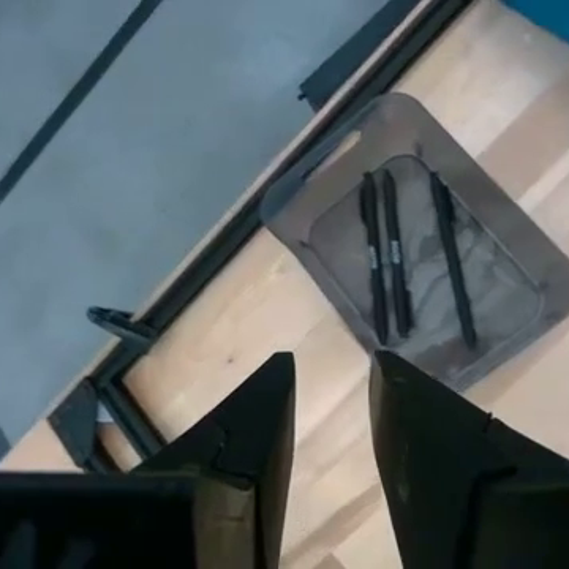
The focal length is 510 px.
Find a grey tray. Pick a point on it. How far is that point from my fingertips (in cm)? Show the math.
Where the fingertips would meet: pixel (331, 379), depth: about 11.0 cm
Grey tray: pixel (517, 252), depth: about 38.3 cm
Ahead = object depth - fingertip depth = 38.3 - 11.0 = 27.3 cm
Right of the fingertips: about 16.5 cm
Down from the fingertips: about -4.8 cm
Straight-line distance = sqrt(ahead^2 + right^2 + down^2) = sqrt(27.3^2 + 16.5^2 + (-4.8)^2) = 32.3 cm
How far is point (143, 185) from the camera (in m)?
1.579
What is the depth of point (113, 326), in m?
0.467
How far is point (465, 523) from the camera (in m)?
0.060
